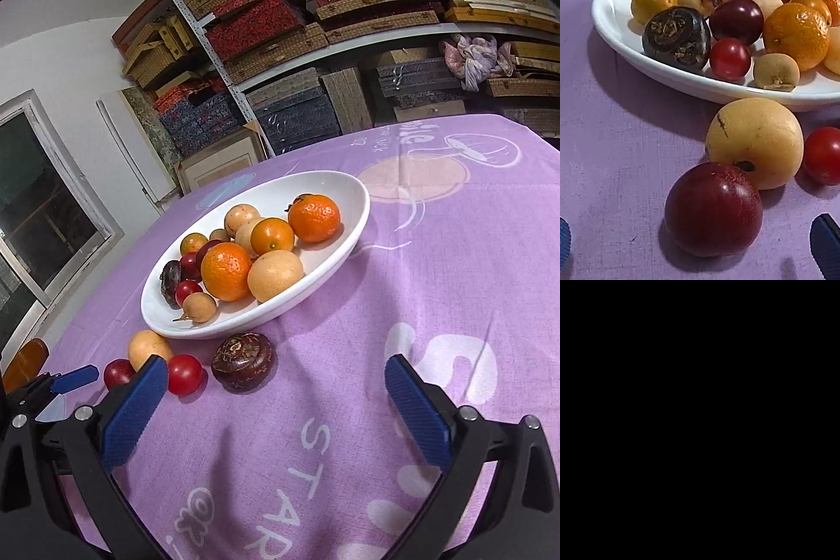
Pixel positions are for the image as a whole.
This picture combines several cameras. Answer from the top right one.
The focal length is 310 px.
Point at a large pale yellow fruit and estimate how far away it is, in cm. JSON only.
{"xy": [754, 142], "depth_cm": 13.2}
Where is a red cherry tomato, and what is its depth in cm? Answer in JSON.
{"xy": [828, 155], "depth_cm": 14.5}
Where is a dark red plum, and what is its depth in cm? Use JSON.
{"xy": [714, 208], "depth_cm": 11.1}
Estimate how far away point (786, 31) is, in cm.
19.1
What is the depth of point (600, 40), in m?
0.251
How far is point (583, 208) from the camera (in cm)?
14.5
